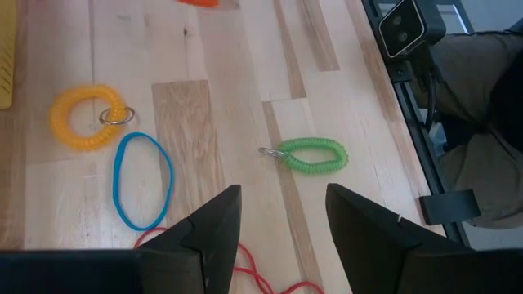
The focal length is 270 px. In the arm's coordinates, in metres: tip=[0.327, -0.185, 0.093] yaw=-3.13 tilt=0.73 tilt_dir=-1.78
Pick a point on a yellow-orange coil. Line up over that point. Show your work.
Yellow-orange coil: at (93, 142)
Where the gripper would land: (252, 220)
Gap right in the picture ≈ -0.119 m
Gap up in the picture ≈ 0.052 m
Picture right, in the arm's axes = (cos(yaw), sin(yaw)) = (cos(-3.13), sin(-3.13)) = (-1.000, -0.012)
Picture up, in the arm's axes = (-sin(yaw), cos(yaw)) = (0.012, -1.000)
Move = gap right × picture right + gap up × picture up = -0.119 × (-1.000, -0.012) + 0.052 × (0.012, -1.000) = (0.120, -0.051) m
Target = tip + move = (0.327, -0.185) + (0.120, -0.051) = (0.447, -0.236) m
Length of the move = √(0.120² + (-0.051)²) = 0.130 m
Lined up to begin with (within 0.02 m)? 0.130 ≥ 0.02, so no
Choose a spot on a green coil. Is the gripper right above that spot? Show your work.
Green coil: at (328, 167)
Where the gripper would land: (252, 220)
Gap right in the picture ≈ 0.063 m
Gap up in the picture ≈ 0.043 m
Picture right, in the arm's axes = (cos(yaw), sin(yaw)) = (cos(-3.13), sin(-3.13)) = (-1.000, -0.012)
Picture up, in the arm's axes = (-sin(yaw), cos(yaw)) = (0.012, -1.000)
Move = gap right × picture right + gap up × picture up = 0.063 × (-1.000, -0.012) + 0.043 × (0.012, -1.000) = (-0.062, -0.044) m
Target = tip + move = (0.327, -0.185) + (-0.062, -0.044) = (0.265, -0.229) m
Length of the move = √((-0.062)² + (-0.044)²) = 0.076 m
Lined up (within 0.02 m)? 0.076 ≥ 0.02, so no
